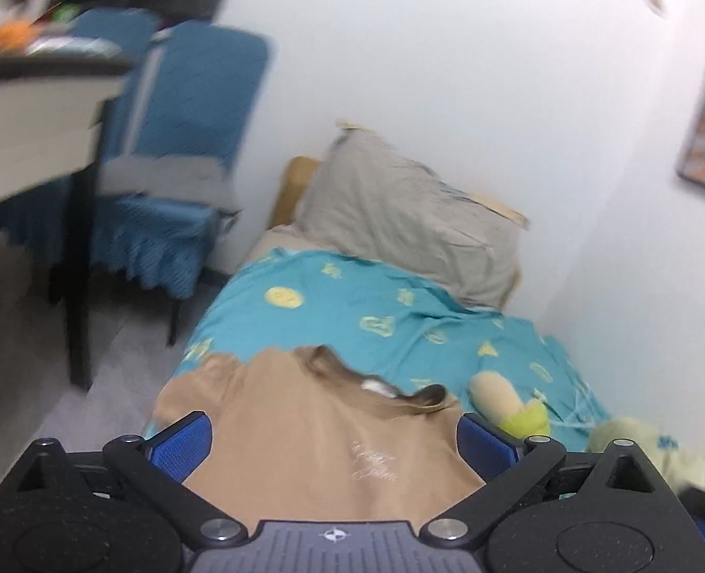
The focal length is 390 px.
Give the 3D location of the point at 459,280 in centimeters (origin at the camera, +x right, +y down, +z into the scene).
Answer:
(31.6, -2.0, 111.3)

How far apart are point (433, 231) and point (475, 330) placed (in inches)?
12.10

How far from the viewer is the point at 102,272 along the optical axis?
1.210m

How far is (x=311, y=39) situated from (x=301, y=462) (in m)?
1.242

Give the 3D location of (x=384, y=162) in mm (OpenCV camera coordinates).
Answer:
(94, -362, 1090)

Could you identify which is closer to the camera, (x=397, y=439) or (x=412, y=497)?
(x=412, y=497)

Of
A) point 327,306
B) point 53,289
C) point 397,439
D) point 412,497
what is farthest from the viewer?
point 53,289

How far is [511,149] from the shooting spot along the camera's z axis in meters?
1.223

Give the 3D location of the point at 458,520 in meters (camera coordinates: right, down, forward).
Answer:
(0.020, 0.042, 0.060)

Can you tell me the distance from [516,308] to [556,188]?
50.3 centimetres

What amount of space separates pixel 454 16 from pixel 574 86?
1.616 ft

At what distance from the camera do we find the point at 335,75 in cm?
114.9

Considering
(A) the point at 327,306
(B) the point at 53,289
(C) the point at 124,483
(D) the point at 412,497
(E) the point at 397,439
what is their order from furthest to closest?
(B) the point at 53,289
(A) the point at 327,306
(E) the point at 397,439
(D) the point at 412,497
(C) the point at 124,483

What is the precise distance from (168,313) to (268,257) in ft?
1.851

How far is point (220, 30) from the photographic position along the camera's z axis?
1.024 m

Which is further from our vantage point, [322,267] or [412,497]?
[322,267]

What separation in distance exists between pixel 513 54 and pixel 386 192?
0.720 m

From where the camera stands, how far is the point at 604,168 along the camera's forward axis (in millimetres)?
1218

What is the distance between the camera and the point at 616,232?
3.952ft

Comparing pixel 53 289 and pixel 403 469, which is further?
pixel 53 289

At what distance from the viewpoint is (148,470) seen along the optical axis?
7.1 centimetres

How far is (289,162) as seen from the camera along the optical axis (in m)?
1.260

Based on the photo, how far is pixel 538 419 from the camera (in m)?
0.521
